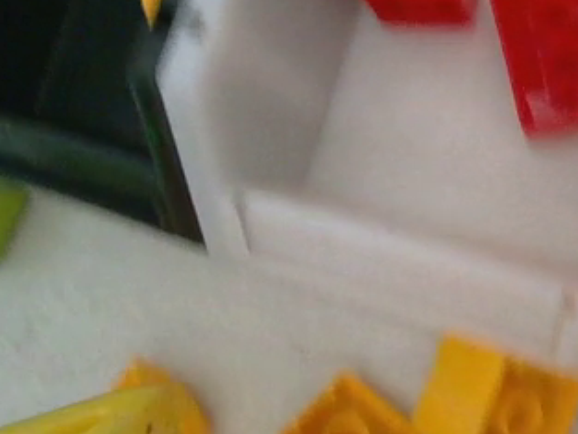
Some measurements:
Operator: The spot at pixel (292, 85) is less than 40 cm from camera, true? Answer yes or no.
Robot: yes
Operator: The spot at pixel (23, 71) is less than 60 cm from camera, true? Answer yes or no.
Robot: yes
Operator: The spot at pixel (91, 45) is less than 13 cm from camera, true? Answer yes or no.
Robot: no
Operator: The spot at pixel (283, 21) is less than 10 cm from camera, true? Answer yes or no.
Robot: no
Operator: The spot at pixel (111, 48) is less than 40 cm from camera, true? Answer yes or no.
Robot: yes
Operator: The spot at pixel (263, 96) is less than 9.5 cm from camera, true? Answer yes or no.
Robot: no
